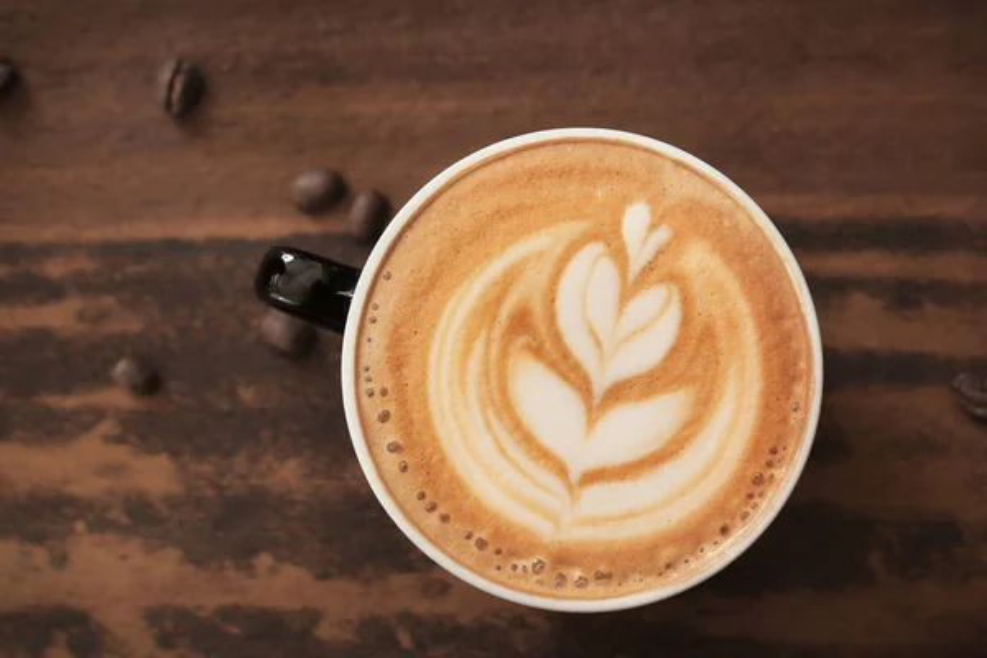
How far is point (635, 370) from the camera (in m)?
0.476
